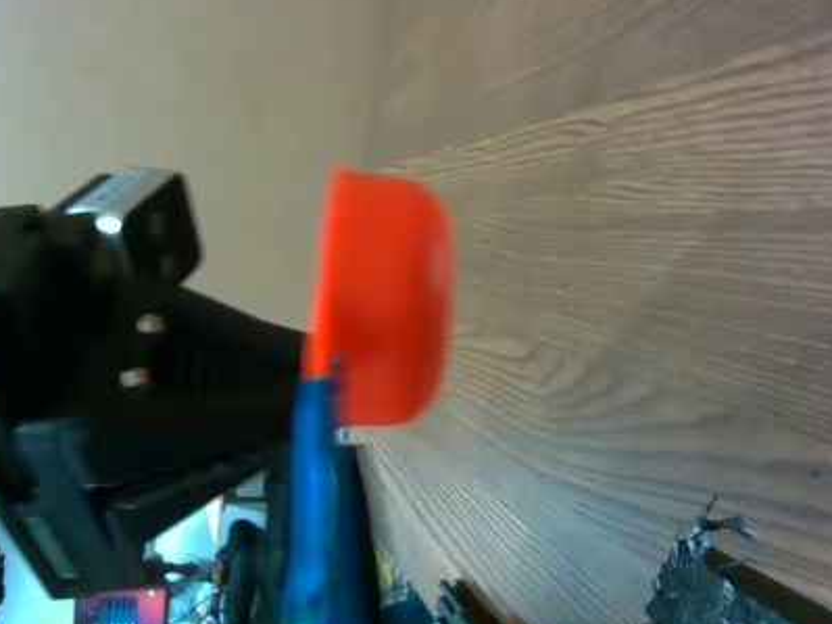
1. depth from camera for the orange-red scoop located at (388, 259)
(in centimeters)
Estimated at 15.3 cm.
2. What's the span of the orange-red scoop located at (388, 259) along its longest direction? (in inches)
2.3 in.
